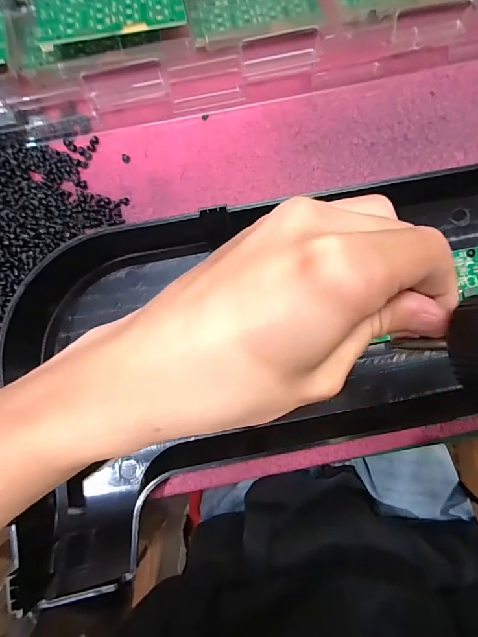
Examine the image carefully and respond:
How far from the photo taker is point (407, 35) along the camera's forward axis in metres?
0.255

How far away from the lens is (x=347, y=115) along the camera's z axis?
0.891ft

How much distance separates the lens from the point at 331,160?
0.876ft

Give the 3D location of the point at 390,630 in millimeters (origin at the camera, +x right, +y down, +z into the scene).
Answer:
(106, 218, 272)

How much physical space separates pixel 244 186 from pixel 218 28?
0.112 m

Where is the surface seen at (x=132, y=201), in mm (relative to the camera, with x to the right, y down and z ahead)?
(-72, -79, 263)

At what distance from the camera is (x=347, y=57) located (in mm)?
273

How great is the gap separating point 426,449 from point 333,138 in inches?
12.25

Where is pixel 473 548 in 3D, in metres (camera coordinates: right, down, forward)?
(0.207, 0.203, 0.340)

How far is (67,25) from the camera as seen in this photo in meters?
0.248

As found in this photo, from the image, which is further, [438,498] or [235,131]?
[438,498]

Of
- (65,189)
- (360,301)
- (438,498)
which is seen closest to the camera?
(360,301)

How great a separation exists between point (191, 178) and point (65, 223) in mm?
88

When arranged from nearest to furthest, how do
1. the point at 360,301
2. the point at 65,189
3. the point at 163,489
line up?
the point at 360,301, the point at 163,489, the point at 65,189

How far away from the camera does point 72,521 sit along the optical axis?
0.228 metres

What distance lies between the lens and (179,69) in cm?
26.0

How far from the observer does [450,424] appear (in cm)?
24.0

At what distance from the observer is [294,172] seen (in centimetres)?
26.5

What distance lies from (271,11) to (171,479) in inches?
12.72

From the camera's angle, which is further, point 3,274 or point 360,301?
point 3,274

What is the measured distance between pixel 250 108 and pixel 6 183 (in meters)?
0.171

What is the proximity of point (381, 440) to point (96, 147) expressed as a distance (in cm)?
26.9

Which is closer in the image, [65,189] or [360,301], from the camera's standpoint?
[360,301]
